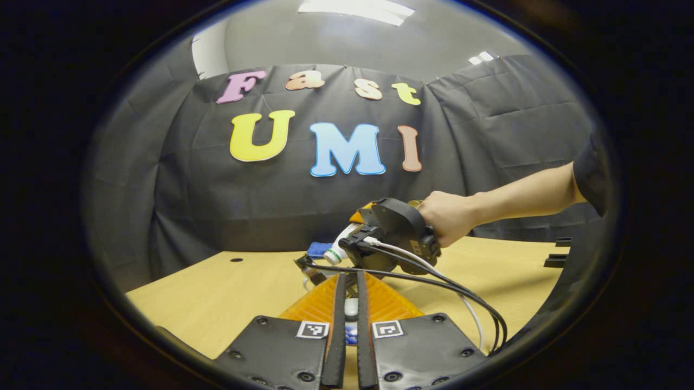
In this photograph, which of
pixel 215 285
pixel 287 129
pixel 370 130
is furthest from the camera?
pixel 370 130

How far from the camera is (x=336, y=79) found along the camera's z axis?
916 mm

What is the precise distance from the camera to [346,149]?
33.61 inches

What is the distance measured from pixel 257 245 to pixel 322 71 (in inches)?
52.83

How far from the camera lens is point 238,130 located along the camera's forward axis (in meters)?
0.726

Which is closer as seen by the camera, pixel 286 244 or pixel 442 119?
pixel 286 244

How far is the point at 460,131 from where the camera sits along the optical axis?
2.995ft

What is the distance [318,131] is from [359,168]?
313 mm

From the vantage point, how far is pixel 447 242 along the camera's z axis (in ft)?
0.703

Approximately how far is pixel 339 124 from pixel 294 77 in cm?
57.6

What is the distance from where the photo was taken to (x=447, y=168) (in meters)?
0.971

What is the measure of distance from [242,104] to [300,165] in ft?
2.019

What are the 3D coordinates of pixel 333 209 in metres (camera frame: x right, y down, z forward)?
(-0.067, 0.052, 0.814)

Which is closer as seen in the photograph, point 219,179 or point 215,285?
point 215,285

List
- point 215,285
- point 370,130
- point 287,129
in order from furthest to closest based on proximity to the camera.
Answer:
1. point 370,130
2. point 287,129
3. point 215,285

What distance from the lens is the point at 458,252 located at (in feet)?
1.762

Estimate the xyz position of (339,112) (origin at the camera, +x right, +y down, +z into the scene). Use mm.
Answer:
(-50, -570, 879)

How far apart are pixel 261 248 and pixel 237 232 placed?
154 millimetres

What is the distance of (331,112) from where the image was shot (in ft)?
2.850

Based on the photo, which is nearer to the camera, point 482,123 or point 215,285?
point 215,285

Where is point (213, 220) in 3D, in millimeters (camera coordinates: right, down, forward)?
(-665, 115, 663)

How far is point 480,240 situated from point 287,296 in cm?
84.2

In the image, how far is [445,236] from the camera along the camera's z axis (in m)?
0.214
